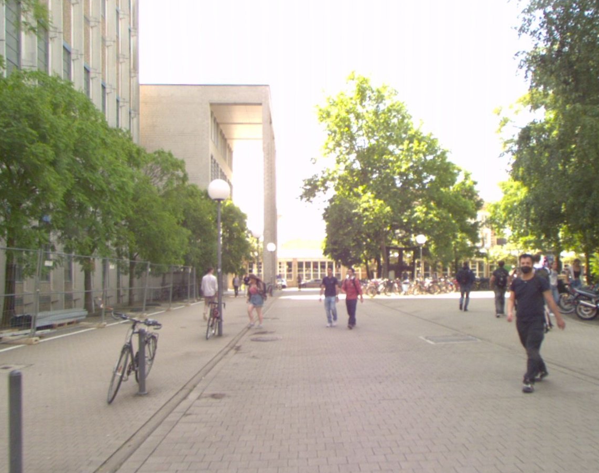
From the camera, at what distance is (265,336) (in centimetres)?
1333

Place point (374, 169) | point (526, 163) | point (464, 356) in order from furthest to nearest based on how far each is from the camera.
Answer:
point (374, 169), point (526, 163), point (464, 356)

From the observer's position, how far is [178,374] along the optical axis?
7935mm

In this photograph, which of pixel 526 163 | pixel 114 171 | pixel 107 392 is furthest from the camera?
pixel 114 171

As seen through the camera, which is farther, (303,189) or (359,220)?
(303,189)

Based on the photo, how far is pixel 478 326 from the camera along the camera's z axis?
13.3m

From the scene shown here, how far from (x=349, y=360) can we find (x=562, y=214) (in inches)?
406

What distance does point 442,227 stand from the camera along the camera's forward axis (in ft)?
130

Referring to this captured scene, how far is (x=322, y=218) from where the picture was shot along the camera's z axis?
162ft

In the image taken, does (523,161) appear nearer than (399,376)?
No

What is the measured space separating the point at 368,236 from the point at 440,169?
1021cm

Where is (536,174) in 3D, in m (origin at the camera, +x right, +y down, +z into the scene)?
(7.12, -1.82, 14.17)

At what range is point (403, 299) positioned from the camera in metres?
26.8

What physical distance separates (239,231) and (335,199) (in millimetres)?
13411

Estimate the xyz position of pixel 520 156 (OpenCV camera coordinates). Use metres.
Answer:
(7.43, -2.63, 16.01)

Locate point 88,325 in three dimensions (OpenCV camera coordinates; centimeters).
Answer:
(-661, 284, 1513)

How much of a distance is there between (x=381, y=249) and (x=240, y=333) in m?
29.6

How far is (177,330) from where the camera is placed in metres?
14.1

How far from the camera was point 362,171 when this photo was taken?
44429 mm

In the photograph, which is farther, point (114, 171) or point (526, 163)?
point (114, 171)

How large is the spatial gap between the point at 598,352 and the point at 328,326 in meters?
6.96

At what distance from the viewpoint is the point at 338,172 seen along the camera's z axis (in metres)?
44.8

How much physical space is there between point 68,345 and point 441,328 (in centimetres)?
963
